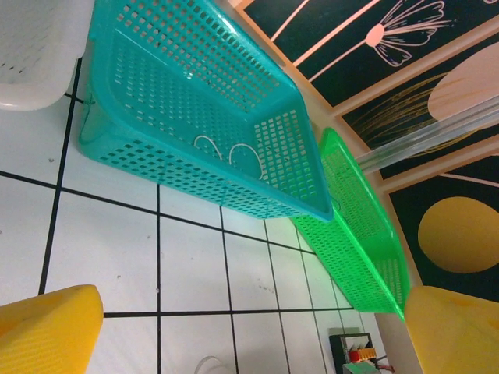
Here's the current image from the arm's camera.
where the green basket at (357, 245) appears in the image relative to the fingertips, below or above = Above.
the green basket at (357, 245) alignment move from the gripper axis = 17.2cm to the right and 22.9cm down.
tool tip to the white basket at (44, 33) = 20.9cm.
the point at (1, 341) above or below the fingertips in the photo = Below.
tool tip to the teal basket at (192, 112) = 38.8cm.
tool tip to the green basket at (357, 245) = 44.0cm.
